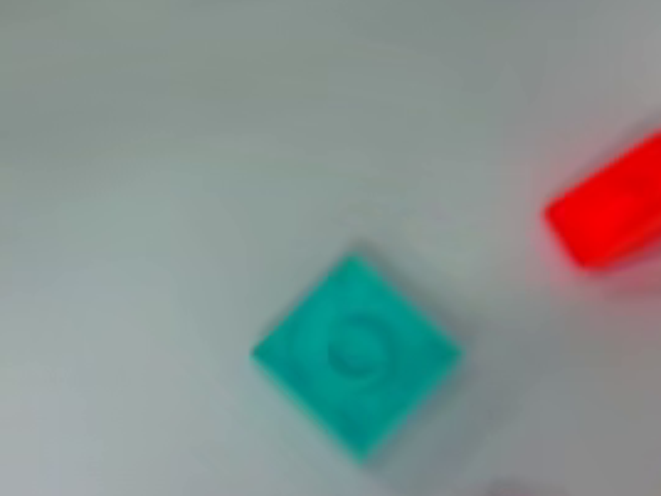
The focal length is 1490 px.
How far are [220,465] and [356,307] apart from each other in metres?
0.04

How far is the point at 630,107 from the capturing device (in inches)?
13.61

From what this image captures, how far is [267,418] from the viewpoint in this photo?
319 mm

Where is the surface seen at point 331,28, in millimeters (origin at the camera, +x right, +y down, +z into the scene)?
(0, -52, 351)

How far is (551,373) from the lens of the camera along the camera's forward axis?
325mm

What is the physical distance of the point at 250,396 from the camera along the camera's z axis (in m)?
0.32

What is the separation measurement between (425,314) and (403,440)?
2.8cm

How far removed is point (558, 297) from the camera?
0.33m

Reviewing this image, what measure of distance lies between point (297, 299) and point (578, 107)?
0.08m

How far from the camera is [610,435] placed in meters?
0.32

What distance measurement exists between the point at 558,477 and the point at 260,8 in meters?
0.13

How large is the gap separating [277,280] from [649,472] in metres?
0.09

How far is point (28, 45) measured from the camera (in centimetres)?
34.7

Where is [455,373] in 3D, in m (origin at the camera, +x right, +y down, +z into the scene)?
(0.026, 0.027, 0.324)

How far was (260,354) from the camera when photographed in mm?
317

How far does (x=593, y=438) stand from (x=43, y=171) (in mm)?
133

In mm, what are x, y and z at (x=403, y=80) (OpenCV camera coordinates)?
(17, -39, 347)

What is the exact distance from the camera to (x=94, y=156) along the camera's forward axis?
338mm
